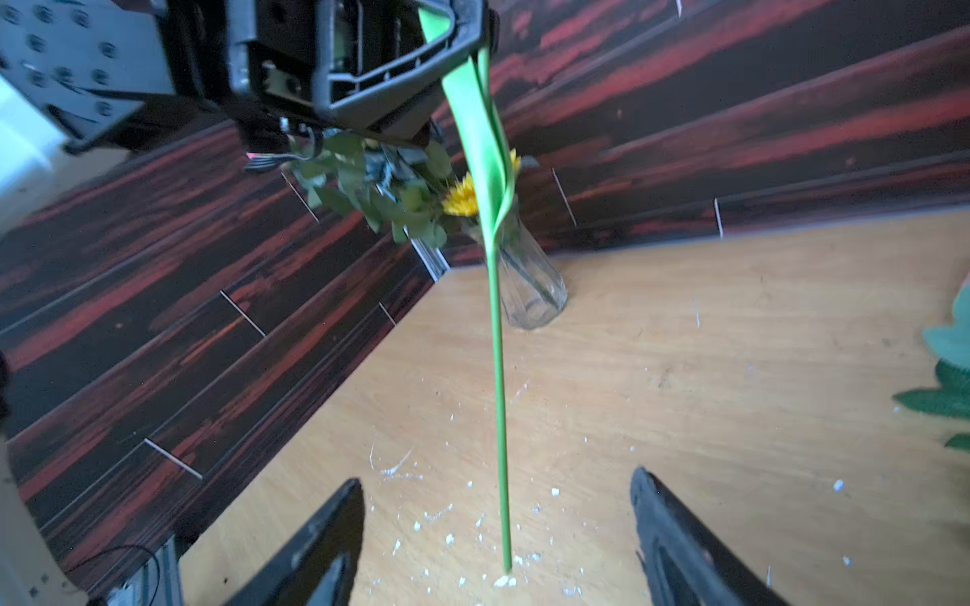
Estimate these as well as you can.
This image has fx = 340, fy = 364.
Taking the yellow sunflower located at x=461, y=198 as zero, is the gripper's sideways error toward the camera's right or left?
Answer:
right
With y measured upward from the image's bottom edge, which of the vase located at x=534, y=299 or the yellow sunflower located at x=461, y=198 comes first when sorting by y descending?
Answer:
the yellow sunflower
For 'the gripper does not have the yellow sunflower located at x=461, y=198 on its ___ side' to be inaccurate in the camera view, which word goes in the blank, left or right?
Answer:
left
